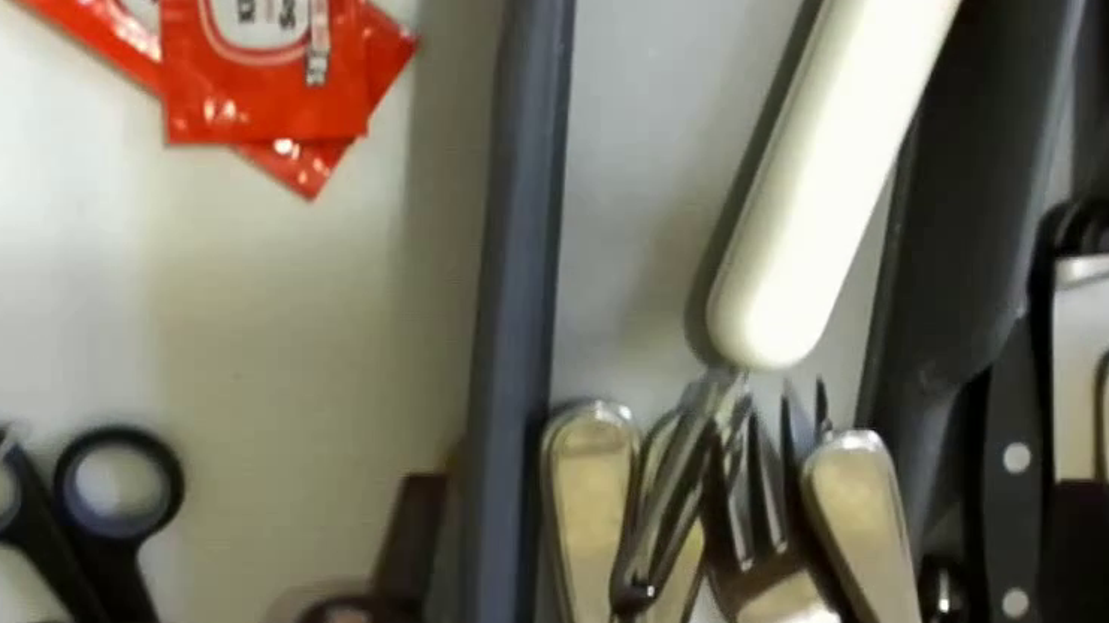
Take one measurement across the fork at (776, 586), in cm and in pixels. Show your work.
Real span ≈ 2.8 cm
Edges: (721, 610), (823, 567)
Span in pixels = √((823 - 721)² + (610 - 567)²) = 111 px
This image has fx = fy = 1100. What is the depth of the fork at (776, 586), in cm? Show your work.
Distance = focal length · real span / span in pixels = 1100 · 2.8 / 111 = 27.7 cm
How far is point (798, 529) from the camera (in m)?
0.279
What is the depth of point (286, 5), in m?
0.232
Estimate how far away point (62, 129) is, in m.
0.235
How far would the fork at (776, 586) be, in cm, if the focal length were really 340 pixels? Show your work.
Distance = focal length · real span / span in pixels = 340 · 2.8 / 111 = 8.6 cm
